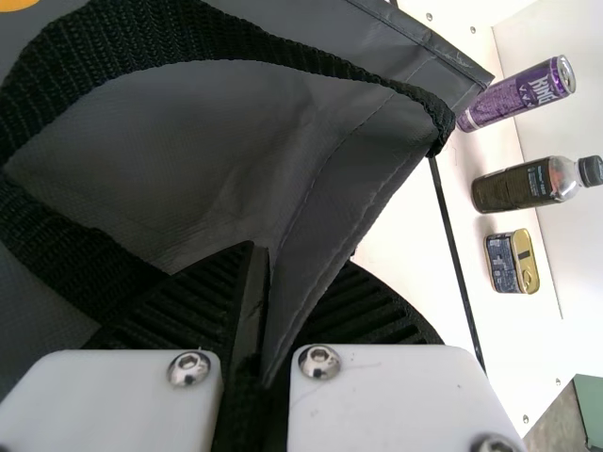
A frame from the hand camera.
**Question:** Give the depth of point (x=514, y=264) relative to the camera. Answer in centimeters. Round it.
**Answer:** 55 centimeters

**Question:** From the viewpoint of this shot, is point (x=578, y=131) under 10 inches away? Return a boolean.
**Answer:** false

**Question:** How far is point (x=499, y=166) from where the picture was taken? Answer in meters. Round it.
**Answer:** 0.65 meters

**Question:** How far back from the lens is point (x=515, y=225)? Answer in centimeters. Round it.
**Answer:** 65 centimeters

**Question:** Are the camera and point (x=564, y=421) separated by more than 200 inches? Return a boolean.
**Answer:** false

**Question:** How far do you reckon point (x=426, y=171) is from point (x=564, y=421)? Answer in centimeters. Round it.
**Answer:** 202 centimeters

